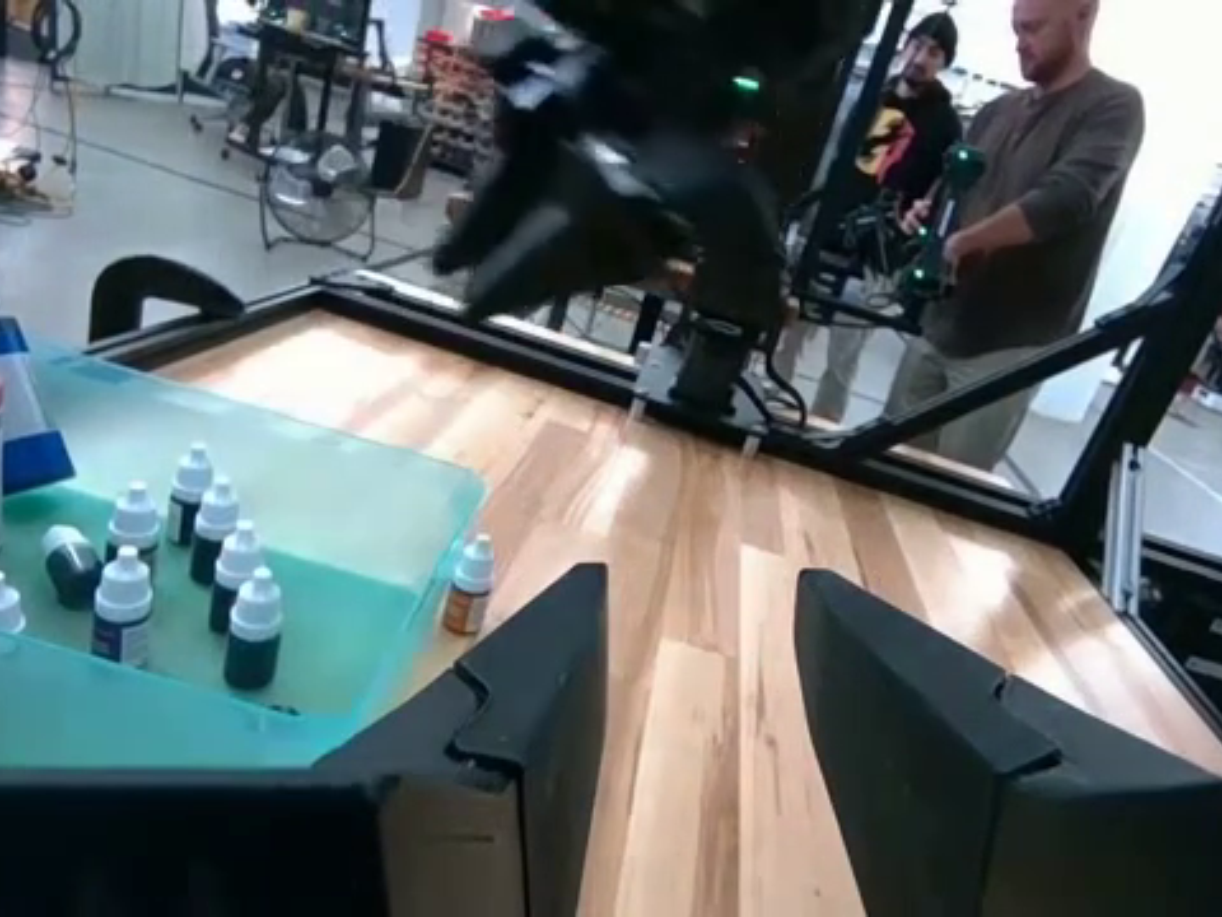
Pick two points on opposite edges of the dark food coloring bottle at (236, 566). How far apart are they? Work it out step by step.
Real size ~ 4.0 cm
Edge pixels: (209, 618), (256, 530)
Size in pixels = sqrt((256 - 209)**2 + (618 - 530)**2) = 100 px
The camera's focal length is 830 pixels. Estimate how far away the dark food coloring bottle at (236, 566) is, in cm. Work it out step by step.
Depth = focal length * real size / size in pixels = 830 * 4.0 / 100 = 33.2 cm
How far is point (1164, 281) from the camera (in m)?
0.685
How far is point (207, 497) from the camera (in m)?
0.353
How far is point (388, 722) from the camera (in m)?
0.065
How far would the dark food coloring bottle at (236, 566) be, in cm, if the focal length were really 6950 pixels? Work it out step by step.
Depth = focal length * real size / size in pixels = 6950 * 4.0 / 100 = 278.0 cm
